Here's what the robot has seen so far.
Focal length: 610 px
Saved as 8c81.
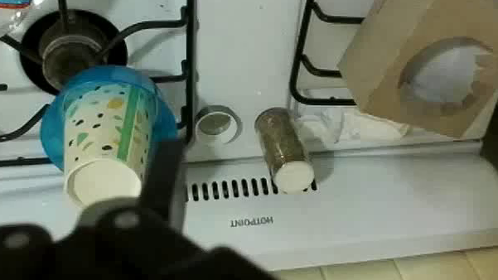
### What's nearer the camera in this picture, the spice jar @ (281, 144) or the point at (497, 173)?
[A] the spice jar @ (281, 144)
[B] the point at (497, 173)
[A] the spice jar @ (281, 144)

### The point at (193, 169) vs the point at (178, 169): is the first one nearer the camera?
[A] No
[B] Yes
[A] No

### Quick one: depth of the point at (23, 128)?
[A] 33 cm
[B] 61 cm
[B] 61 cm

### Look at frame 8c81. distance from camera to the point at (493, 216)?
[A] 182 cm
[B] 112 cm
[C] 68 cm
[C] 68 cm

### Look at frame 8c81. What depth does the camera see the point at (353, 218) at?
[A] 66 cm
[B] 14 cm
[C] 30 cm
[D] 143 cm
[A] 66 cm

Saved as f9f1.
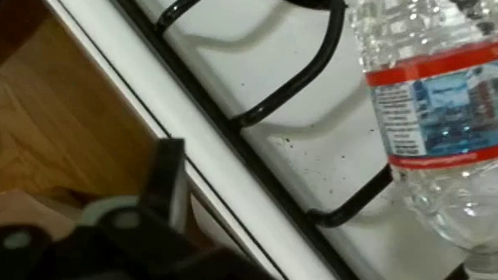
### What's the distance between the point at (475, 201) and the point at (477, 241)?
2 cm

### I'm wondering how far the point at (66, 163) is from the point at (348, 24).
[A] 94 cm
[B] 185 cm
[A] 94 cm

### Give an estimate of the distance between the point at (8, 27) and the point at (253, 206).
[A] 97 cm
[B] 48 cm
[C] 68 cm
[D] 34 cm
[A] 97 cm

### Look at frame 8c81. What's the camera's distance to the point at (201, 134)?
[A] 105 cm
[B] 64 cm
[B] 64 cm

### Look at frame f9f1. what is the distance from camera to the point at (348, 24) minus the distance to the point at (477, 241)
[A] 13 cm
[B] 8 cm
[B] 8 cm

